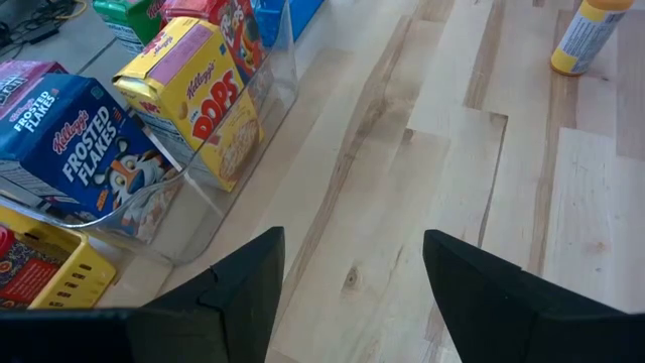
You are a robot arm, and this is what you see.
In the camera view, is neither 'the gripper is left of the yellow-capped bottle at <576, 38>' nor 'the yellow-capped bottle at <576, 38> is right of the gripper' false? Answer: yes
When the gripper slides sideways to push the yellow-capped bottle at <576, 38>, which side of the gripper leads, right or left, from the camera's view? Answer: right
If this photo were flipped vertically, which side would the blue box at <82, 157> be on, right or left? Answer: left
